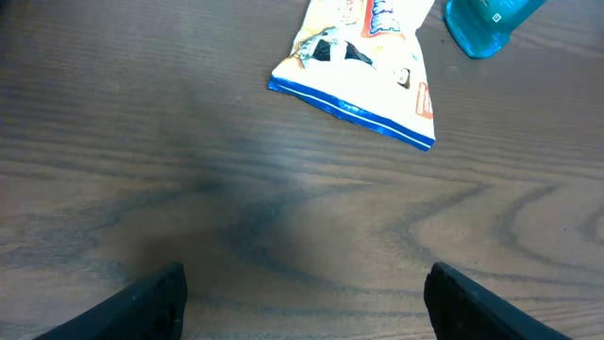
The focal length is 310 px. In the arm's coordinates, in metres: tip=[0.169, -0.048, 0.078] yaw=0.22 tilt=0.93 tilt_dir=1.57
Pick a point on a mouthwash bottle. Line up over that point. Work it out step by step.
Mouthwash bottle: at (483, 20)
Going straight down, the gripper lands at: (256, 295)
Error right in the picture ≈ 0.201 m
Error up in the picture ≈ 0.255 m
Picture right, in the arm's axes = (cos(yaw), sin(yaw)) = (cos(0.22), sin(0.22)) = (0.976, 0.218)
Picture up, in the arm's axes = (-sin(yaw), cos(yaw)) = (-0.218, 0.976)
Move = error right × picture right + error up × picture up = 0.201 × (0.976, 0.218) + 0.255 × (-0.218, 0.976) = (0.141, 0.293) m
New position = tip + move = (0.169, -0.048) + (0.141, 0.293) = (0.310, 0.245) m
Distance to move = √(0.141² + 0.293²) = 0.325 m
Already lined up (within 0.02 m)? 0.325 ≥ 0.02, so no
